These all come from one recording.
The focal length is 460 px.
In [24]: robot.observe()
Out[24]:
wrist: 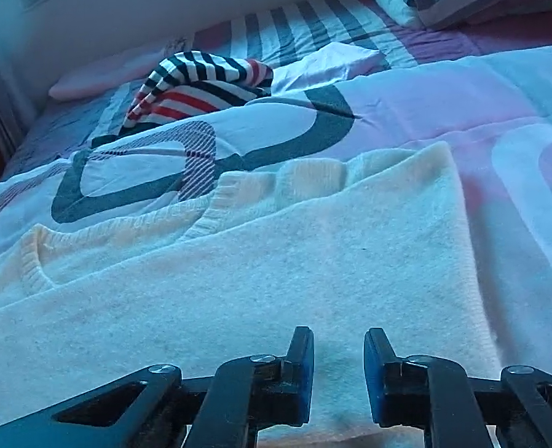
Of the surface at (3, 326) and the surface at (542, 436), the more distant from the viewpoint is the surface at (3, 326).
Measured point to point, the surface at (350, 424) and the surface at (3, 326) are 22.2 centimeters apart.
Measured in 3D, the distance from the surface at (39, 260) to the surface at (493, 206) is 29.3 centimeters.
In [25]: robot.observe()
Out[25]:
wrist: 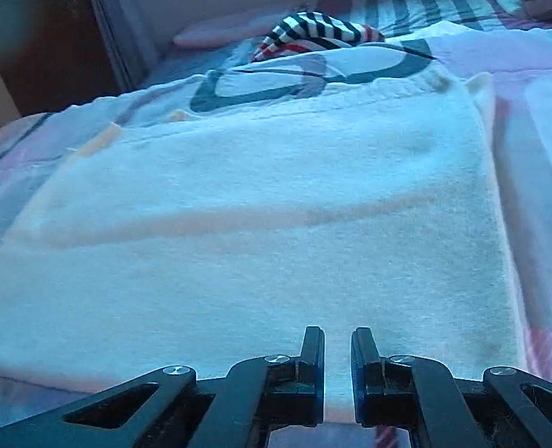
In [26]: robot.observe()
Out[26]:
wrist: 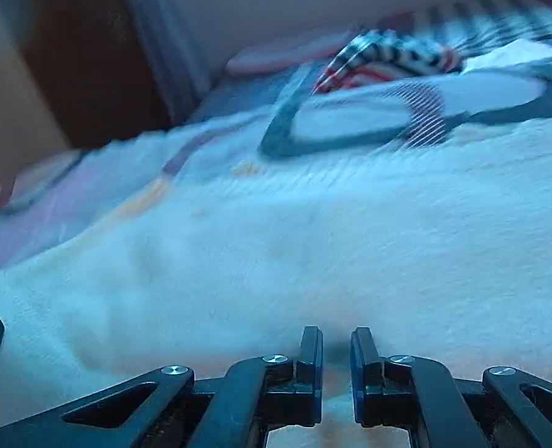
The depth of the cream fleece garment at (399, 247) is 20.8 centimeters.
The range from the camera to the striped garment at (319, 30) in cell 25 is 88.9 centimeters.
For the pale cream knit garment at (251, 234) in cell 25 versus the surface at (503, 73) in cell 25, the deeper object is the surface at (503, 73) in cell 25.
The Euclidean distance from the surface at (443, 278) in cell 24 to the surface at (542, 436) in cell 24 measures 13.5 centimeters.
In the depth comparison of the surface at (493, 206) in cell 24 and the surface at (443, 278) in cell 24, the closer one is the surface at (443, 278) in cell 24.
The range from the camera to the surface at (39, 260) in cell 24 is 29.5 centimeters.
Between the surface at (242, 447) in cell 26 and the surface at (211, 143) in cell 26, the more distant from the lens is the surface at (211, 143) in cell 26.
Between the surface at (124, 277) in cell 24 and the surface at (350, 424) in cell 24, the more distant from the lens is the surface at (124, 277) in cell 24.
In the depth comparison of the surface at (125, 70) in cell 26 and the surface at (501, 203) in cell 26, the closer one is the surface at (501, 203) in cell 26.
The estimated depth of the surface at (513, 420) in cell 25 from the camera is 6.5 centimeters.
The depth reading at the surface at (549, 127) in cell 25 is 26.3 centimeters.
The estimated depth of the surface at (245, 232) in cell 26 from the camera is 26.9 centimeters.
